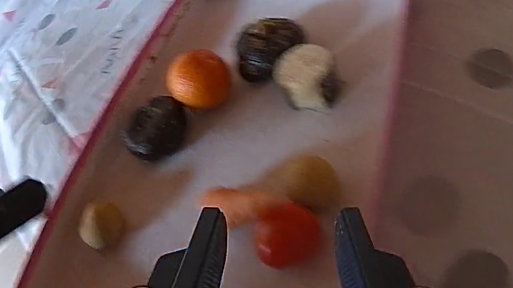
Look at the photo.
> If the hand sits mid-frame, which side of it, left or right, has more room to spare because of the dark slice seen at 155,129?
right
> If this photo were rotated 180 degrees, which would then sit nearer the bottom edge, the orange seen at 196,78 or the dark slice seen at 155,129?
the orange
